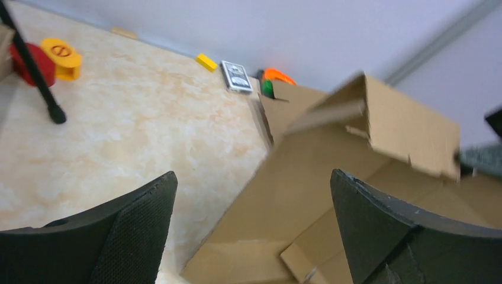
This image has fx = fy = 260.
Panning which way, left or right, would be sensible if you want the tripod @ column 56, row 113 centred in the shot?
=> left
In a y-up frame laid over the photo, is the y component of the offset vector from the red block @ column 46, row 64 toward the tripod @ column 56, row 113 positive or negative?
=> negative
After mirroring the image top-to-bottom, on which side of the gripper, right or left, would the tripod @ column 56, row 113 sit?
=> left
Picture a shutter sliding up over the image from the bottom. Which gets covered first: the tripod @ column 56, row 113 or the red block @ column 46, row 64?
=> the tripod
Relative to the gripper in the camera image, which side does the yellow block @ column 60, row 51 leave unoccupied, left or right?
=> right
